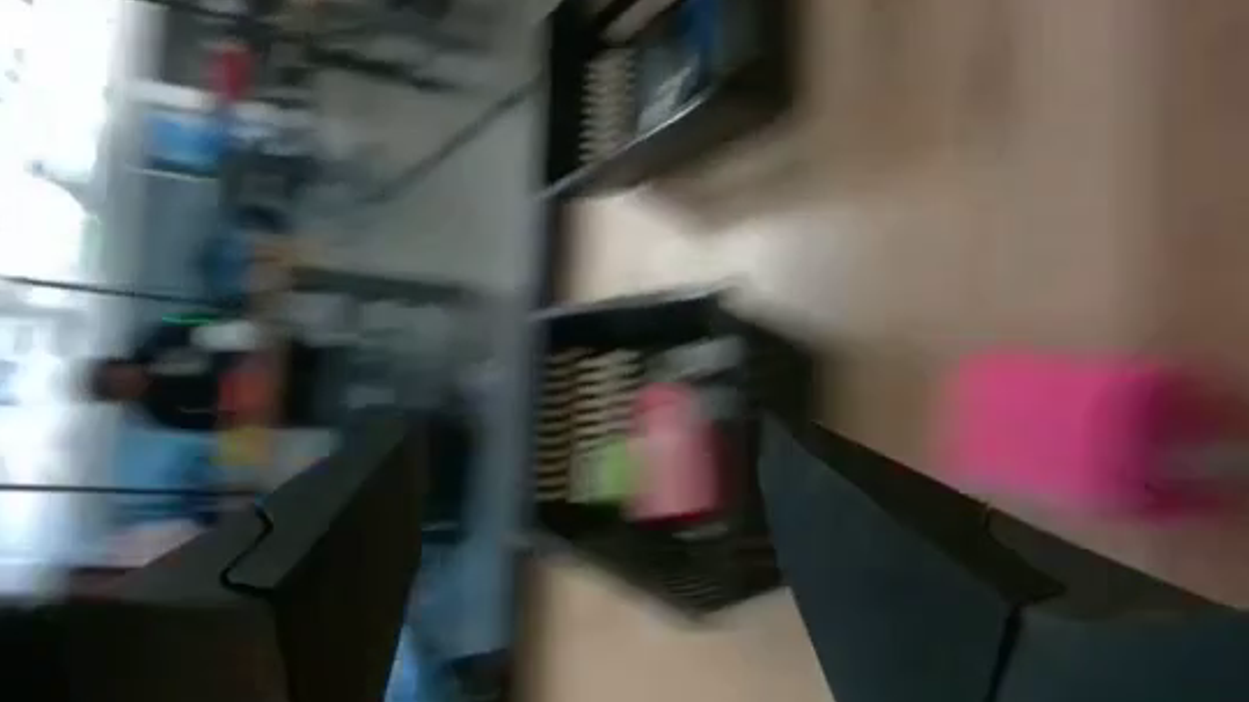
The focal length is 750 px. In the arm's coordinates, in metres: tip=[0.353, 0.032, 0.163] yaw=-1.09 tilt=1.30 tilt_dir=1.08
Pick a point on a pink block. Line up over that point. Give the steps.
Pink block: at (1071, 432)
Going straight down, the gripper lands at: (1178, 567)
Error right in the image ~ 0.008 m, ignoring height (the point only appears left of the landing spot because of the viewpoint)
Error up in the image ~ 0.023 m
Image right, in the arm's axes = (cos(yaw), sin(yaw)) = (cos(-1.09), sin(-1.09)) = (0.462, -0.887)
Image up, in the arm's axes = (-sin(yaw), cos(yaw)) = (0.887, 0.462)
Move = error right * image right + error up * image up = 0.008 * (0.462, -0.887) + 0.023 * (0.887, 0.462) = (0.024, 0.004) m
Target = tip + move = (0.353, 0.032) + (0.024, 0.004) = (0.377, 0.036) m
Distance to move = sqrt(0.024**2 + 0.004**2) = 0.024 m
Lined up to begin with (within 0.02 m)? 0.024 >= 0.02, so no
